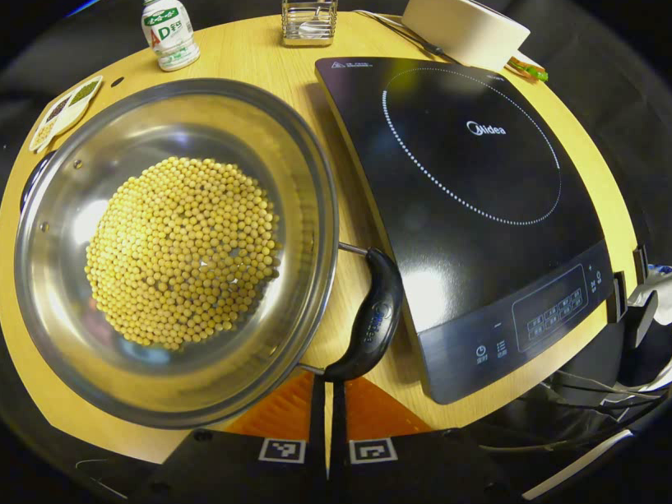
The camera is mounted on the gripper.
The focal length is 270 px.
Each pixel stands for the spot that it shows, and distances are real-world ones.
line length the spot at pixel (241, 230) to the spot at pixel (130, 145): 165 millimetres.
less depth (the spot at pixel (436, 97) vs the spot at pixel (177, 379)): The spot at pixel (177, 379).
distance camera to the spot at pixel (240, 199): 203 millimetres.
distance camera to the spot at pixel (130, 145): 182 millimetres.
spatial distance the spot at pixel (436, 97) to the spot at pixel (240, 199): 207 millimetres.
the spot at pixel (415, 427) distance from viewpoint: 73 millimetres.
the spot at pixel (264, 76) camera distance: 252 millimetres.
